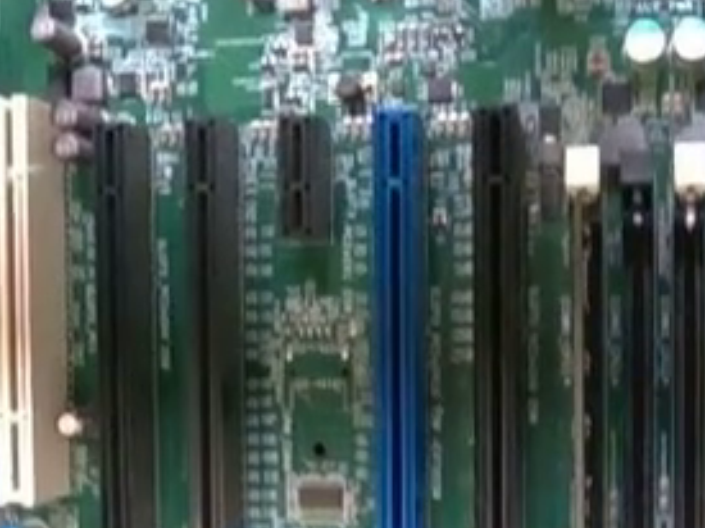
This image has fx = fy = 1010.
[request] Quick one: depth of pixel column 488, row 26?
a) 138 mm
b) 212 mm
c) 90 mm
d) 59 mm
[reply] b) 212 mm
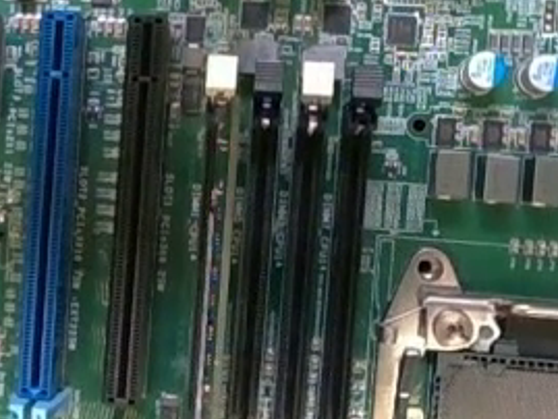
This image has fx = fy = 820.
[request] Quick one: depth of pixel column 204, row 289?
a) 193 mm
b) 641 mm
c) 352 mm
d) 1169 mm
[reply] a) 193 mm
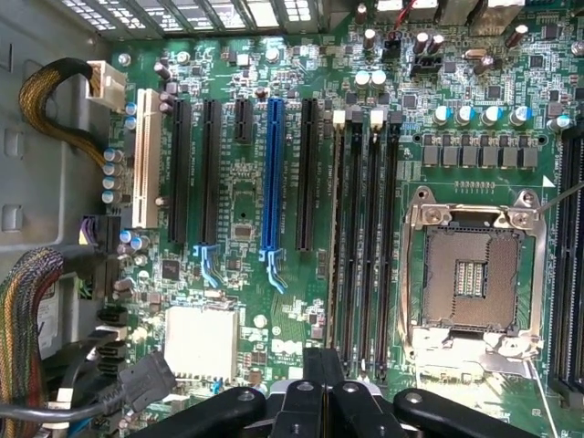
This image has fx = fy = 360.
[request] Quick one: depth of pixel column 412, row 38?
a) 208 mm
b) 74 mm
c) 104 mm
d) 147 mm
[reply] a) 208 mm
